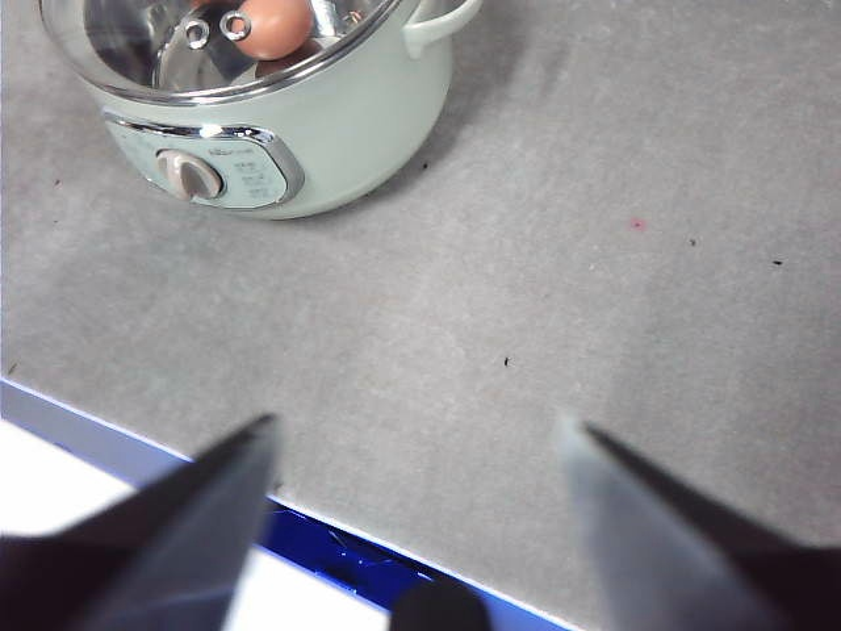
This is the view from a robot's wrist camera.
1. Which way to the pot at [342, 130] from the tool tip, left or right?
Left
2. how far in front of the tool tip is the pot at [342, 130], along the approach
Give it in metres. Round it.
Around 0.26 metres
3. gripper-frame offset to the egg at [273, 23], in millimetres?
100 millimetres left; 108 millimetres up; 310 millimetres forward
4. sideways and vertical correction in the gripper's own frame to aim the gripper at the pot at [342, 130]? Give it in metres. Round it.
0.05 metres left; 0.05 metres up
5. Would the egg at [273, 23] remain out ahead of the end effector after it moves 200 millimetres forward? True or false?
True
